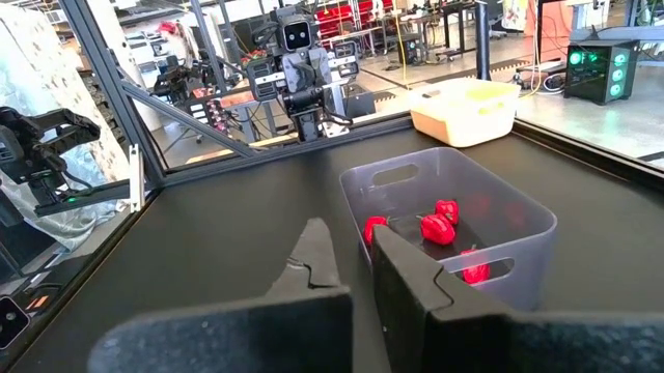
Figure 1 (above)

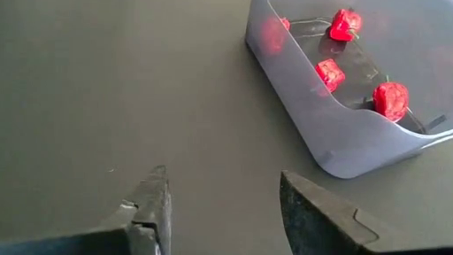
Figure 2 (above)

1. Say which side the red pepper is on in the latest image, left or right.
right
